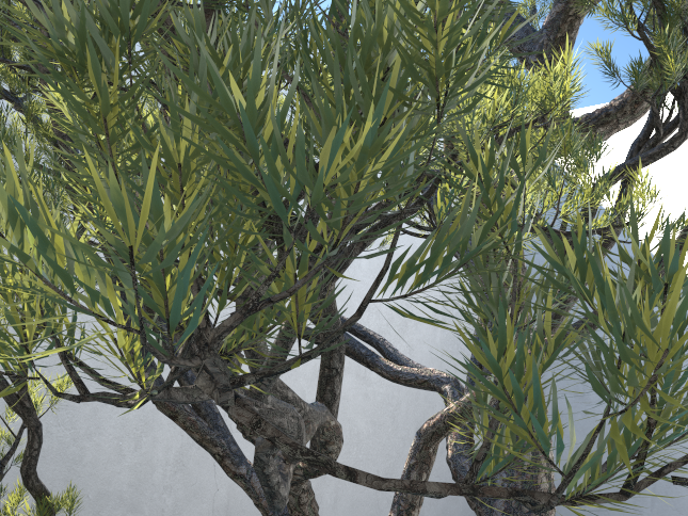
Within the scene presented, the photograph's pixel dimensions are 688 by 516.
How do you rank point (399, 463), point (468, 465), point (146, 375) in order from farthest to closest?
point (399, 463)
point (468, 465)
point (146, 375)

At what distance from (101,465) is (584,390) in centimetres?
287

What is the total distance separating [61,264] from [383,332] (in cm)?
547

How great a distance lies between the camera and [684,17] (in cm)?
142

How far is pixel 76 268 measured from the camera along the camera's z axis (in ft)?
0.73

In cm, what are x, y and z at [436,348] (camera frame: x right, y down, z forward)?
(59, 57, 593)

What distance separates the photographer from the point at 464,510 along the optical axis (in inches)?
237

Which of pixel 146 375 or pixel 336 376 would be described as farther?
pixel 146 375

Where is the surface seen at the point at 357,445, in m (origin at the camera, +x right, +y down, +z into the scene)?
(0.08, 1.10, 5.49)

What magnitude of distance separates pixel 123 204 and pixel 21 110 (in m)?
1.75

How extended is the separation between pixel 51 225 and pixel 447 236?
130 mm

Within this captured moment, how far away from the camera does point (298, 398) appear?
106 centimetres

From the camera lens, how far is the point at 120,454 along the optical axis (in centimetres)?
455

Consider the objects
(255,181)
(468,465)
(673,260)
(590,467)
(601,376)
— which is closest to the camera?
(255,181)

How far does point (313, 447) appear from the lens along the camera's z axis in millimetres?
1351

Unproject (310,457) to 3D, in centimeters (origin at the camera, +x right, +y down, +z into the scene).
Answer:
(-1, 7, 35)

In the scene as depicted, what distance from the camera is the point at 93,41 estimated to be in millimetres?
308

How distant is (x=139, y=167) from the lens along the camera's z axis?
0.27 m

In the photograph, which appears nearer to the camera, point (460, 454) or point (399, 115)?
point (399, 115)

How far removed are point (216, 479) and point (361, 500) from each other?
3.34ft

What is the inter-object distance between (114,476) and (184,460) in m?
0.38

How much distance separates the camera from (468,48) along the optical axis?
0.28 m

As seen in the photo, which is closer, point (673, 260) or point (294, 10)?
point (673, 260)
